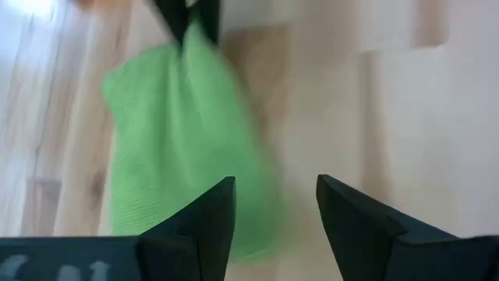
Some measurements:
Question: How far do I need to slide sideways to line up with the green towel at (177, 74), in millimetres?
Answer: left 68 millimetres

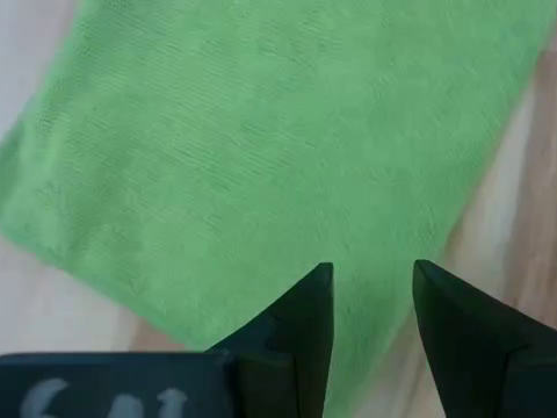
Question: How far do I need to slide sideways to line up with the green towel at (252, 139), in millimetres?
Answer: left 45 millimetres

